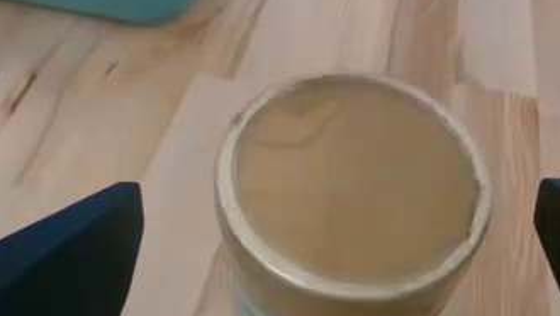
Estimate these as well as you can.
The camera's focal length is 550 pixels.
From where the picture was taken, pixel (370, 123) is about 5.1 in away.
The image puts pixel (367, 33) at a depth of 12.1 in.
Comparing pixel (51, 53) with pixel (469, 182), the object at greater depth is pixel (51, 53).
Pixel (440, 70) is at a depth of 11.4 in.
